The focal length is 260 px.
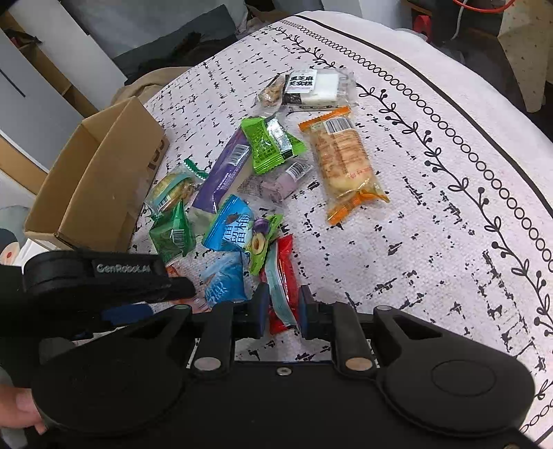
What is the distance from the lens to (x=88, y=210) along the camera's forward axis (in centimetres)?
21.1

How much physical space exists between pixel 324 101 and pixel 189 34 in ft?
5.709

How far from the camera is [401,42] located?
0.247 m

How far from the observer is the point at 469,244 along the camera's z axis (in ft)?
0.493

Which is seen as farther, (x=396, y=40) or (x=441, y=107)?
(x=396, y=40)

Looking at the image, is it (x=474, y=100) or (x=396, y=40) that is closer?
(x=474, y=100)

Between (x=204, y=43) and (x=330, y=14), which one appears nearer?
(x=330, y=14)

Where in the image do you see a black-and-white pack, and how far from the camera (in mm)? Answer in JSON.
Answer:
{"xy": [311, 86], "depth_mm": 233}

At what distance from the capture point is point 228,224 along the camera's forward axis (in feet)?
0.632

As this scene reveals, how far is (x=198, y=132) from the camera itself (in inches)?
12.54

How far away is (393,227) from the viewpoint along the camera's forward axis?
176mm

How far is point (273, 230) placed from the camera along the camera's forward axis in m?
0.189

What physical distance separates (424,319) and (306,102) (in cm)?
22.0

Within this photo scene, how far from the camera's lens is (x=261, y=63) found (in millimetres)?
345

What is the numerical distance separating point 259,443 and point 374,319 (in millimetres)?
65

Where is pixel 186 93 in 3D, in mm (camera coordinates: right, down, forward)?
(-172, -238, 391)

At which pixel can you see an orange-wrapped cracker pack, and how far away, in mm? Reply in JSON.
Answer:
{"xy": [342, 162], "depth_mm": 182}

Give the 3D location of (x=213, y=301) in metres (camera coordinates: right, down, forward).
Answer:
(-0.052, 0.055, 0.179)

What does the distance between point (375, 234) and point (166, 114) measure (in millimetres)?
392
